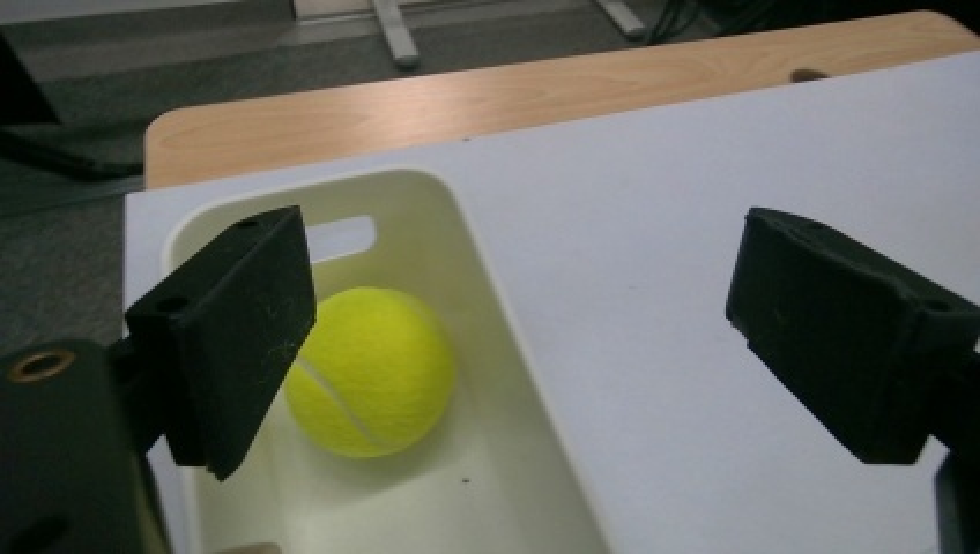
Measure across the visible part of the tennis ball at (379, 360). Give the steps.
Real size ≈ 6.3 cm
Edge pixels: (339, 454), (407, 295)
Size in the image = sqrt((407 - 339)^2 + (454 - 295)^2) = 173 px
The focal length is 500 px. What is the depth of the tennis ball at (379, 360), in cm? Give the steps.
Distance from the camera = focal length * real size / size in the image = 500 * 6.3 / 173 = 18.2 cm
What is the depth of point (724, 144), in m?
0.36
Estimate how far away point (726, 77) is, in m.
0.45
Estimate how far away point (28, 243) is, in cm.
101.9
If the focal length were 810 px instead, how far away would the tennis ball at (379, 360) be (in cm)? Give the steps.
Distance from the camera = focal length * real size / size in the image = 810 * 6.3 / 173 = 29.5 cm
